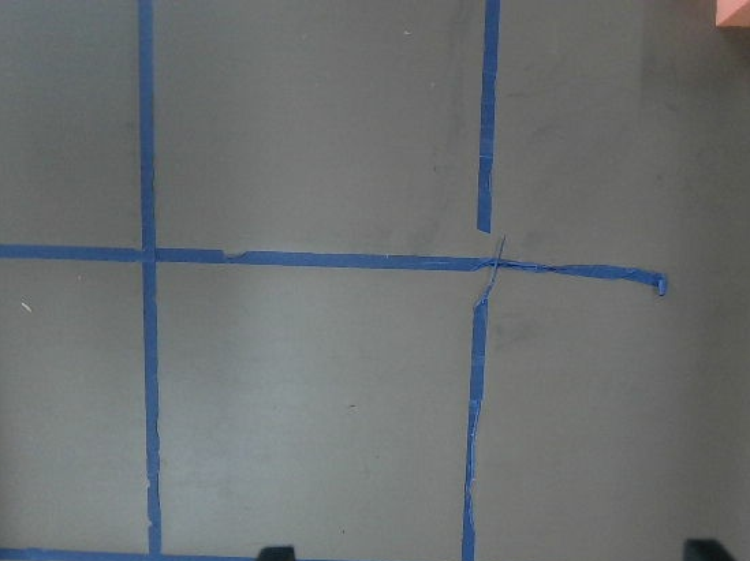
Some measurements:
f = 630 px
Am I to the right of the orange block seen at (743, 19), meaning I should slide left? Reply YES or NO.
NO
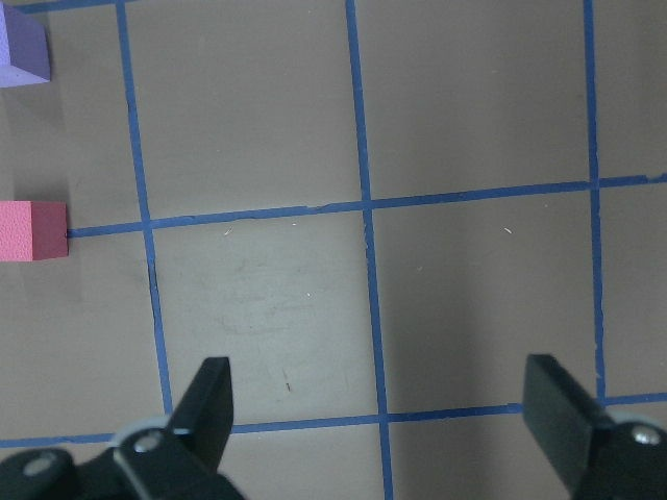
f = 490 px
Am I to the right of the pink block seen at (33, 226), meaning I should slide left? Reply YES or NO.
YES
